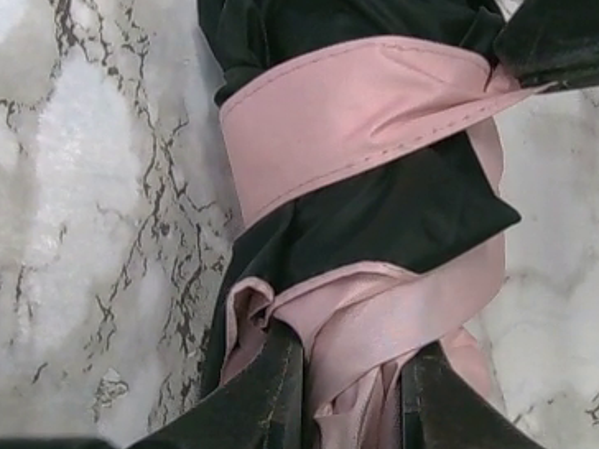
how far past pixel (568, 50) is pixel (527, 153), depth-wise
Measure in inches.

3.7 inches.

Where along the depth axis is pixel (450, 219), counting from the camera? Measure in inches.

4.9 inches.

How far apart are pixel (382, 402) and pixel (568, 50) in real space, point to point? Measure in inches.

3.2 inches.

